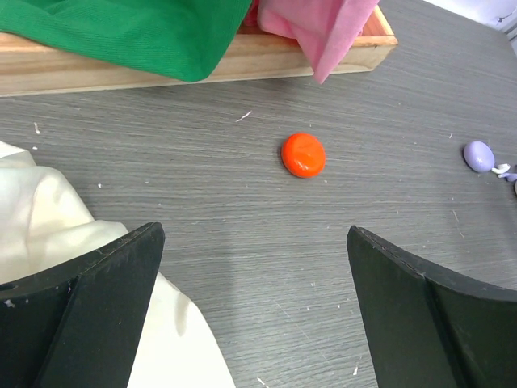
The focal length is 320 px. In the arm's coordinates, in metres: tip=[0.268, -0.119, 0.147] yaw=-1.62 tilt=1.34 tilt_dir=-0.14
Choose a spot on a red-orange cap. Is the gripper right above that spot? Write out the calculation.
Red-orange cap: at (304, 158)
Where the gripper would land: (192, 277)
Error right in the image ≈ 0.096 m
Error up in the image ≈ 0.125 m
Image right, in the arm's axes = (cos(yaw), sin(yaw)) = (cos(-1.62), sin(-1.62)) = (-0.049, -0.999)
Image up, in the arm's axes = (-sin(yaw), cos(yaw)) = (0.999, -0.049)
Move = error right · image right + error up · image up = 0.096 · (-0.049, -0.999) + 0.125 · (0.999, -0.049) = (0.120, -0.102) m
New position = tip + move = (0.268, -0.119) + (0.120, -0.102) = (0.388, -0.221) m
Length of the move = √(0.120² + (-0.102)²) = 0.157 m
Lined up (within 0.02 m)? 0.157 ≥ 0.02, so no
